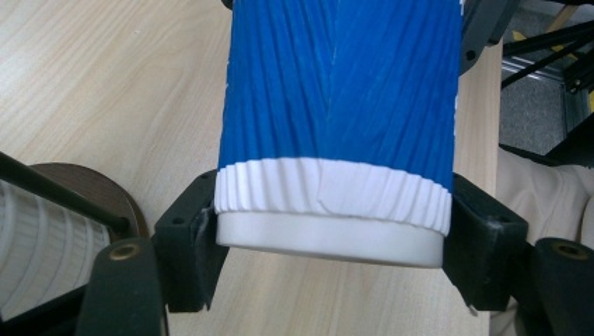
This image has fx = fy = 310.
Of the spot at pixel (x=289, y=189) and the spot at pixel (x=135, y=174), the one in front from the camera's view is the spot at pixel (x=289, y=189).
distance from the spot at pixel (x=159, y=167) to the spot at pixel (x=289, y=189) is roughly 6.2 inches
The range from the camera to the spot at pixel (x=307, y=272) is 6.8 inches.
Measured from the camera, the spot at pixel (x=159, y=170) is 7.4 inches away.
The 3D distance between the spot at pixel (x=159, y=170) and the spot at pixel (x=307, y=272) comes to 4.3 inches.
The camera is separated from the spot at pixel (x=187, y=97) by 8.3 inches.
